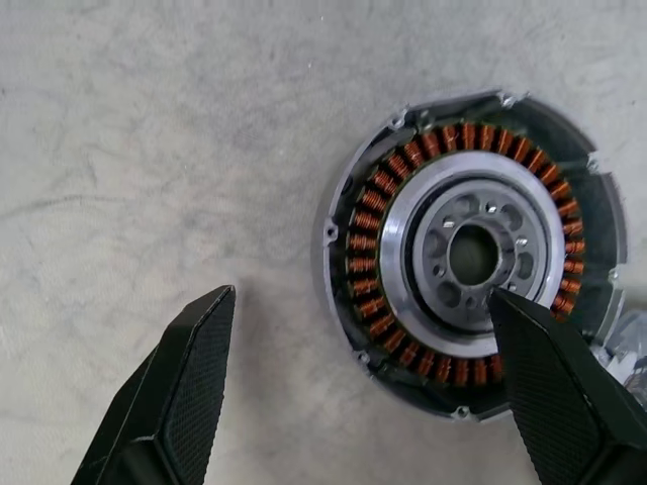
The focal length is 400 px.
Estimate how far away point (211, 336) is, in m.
0.086
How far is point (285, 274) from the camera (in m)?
0.122
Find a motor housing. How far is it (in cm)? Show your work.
Pixel: (474, 254)
Edges: (343, 338), (595, 159)
Size in pixels = √((595 − 343)² + (338 − 159)²) = 309 px
Physical size ≈ 9.6 cm
Distance from the camera = focal length × physical size ÷ size in pixels = 400 × 9.6 ÷ 309 = 12.4 cm
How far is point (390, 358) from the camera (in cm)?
11.0
